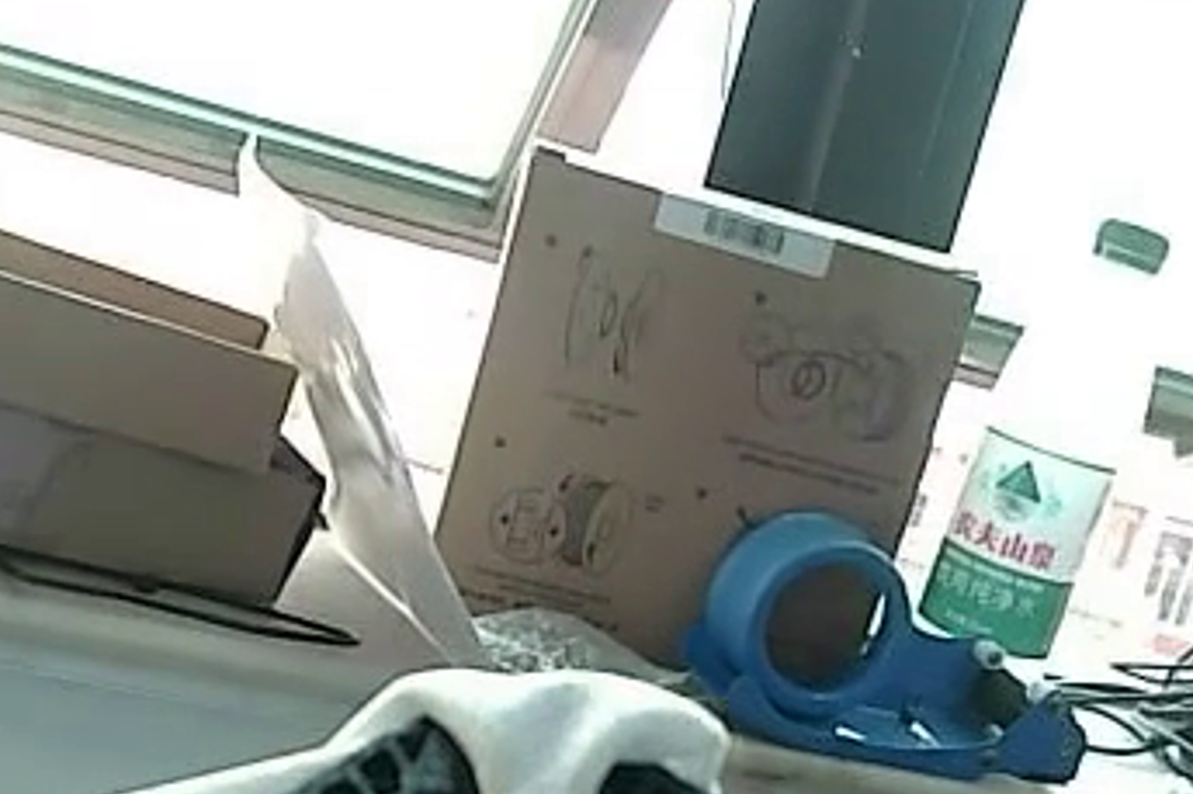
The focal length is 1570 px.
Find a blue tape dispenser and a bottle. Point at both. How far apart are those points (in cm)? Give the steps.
Blue tape dispenser: at (868, 660), depth ≈ 61.0 cm
Bottle: at (1024, 542), depth ≈ 64.2 cm
Difference across the image ≈ 8.3 cm
Depth difference = 64.2 − 61.0 = 3.2 cm
Total distance = √(difference across the image² + depth difference²) = √(8.3² + 3.2²) = 8.9 cm
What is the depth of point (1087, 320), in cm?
63.3
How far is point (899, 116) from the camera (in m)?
0.681
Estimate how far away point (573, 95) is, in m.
0.964
